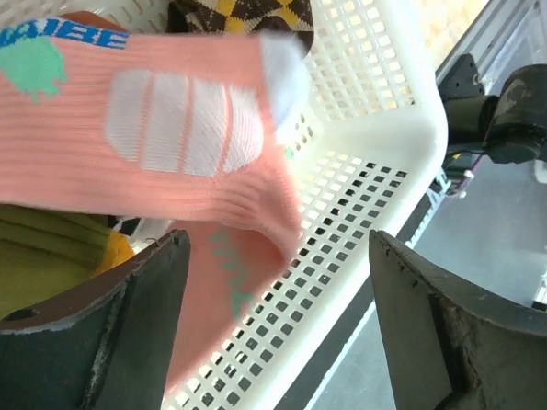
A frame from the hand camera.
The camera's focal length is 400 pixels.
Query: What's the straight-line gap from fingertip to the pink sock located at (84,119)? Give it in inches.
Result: 3.2 inches
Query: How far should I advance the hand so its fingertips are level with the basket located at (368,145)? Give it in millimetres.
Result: 165 millimetres
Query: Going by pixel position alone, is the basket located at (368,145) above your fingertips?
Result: yes
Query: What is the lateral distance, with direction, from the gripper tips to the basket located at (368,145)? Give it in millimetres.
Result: 76 millimetres right
